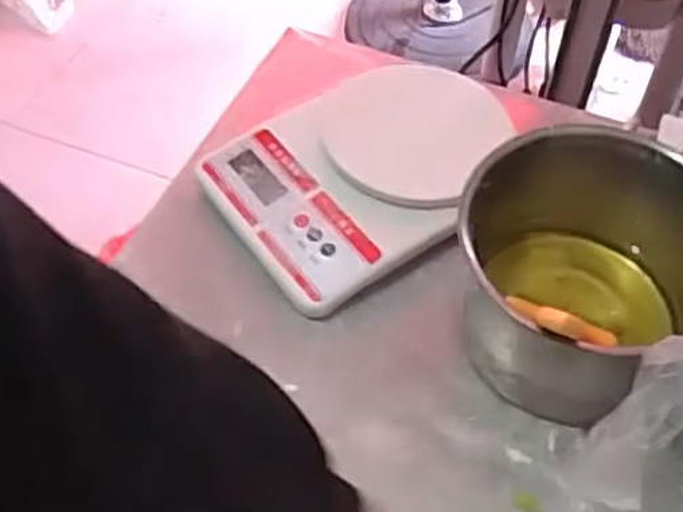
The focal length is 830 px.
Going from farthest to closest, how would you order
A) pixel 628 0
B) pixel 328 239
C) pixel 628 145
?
pixel 628 0 → pixel 328 239 → pixel 628 145

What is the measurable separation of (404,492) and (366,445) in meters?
0.036

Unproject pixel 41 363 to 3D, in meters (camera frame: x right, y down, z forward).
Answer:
(-0.094, 0.034, 0.275)

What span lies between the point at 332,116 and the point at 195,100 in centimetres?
140.1

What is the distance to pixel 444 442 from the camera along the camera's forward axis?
494mm

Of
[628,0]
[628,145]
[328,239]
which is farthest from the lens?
[628,0]

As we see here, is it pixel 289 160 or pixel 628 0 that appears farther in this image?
pixel 628 0

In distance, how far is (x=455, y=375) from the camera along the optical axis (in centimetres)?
51.3

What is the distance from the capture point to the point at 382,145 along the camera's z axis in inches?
25.23

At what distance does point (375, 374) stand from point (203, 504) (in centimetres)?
22.6

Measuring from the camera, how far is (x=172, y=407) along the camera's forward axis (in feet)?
0.936

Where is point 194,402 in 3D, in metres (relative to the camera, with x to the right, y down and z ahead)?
(-0.048, 0.049, 0.286)

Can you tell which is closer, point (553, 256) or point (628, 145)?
point (628, 145)

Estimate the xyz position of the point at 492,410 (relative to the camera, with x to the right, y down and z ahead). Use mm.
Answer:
(92, 93, 501)

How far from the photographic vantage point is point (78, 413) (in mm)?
285

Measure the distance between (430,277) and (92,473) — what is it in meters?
0.310

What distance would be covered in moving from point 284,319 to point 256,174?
0.110 m

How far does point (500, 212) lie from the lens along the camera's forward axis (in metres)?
0.545

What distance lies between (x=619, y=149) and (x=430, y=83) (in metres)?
0.165

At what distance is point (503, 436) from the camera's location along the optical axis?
49.2 centimetres

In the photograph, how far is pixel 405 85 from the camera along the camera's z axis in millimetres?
600

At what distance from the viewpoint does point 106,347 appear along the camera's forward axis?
27.4 cm

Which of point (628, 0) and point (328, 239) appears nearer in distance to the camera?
point (328, 239)
